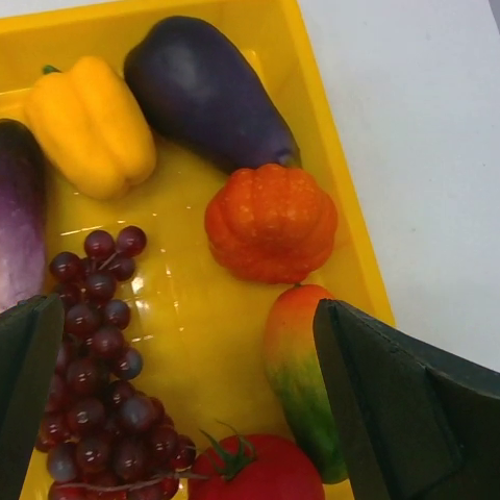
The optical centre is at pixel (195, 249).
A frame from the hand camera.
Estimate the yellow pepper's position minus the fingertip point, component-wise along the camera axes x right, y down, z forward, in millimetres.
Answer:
(-62, -94, 119)
